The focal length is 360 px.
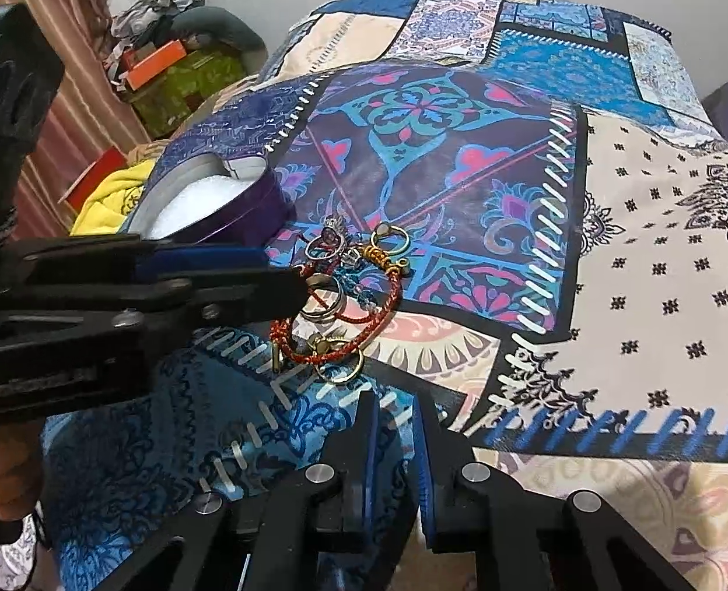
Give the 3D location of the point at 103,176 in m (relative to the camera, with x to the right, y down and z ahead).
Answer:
(-0.930, -0.433, 0.982)

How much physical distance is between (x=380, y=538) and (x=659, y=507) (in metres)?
0.08

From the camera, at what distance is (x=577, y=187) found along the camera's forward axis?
16.1cm

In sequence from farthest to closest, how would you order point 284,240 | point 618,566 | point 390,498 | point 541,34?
point 541,34
point 284,240
point 390,498
point 618,566

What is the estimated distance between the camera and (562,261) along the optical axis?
15.0cm

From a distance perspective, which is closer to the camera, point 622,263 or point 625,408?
point 625,408

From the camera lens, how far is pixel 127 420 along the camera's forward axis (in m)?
0.14

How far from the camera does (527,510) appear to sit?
5.8 cm

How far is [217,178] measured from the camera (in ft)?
0.73

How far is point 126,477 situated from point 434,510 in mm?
135

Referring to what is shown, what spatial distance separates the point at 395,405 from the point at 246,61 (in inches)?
76.82

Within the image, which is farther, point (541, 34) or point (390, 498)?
point (541, 34)

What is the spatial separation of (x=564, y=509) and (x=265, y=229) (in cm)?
18.2

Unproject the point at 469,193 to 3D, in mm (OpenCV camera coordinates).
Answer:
(55, -54, 179)

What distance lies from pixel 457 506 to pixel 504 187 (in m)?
0.16

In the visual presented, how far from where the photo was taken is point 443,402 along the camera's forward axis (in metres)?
0.12

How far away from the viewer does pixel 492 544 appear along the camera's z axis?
0.05m

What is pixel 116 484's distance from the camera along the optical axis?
11.6 centimetres

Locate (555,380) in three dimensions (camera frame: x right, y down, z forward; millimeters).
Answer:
(62, 27, 103)

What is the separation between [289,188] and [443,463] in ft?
0.64

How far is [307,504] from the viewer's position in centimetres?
6.6

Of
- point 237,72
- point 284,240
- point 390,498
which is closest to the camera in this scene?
point 390,498

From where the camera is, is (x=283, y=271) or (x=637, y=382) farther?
(x=283, y=271)
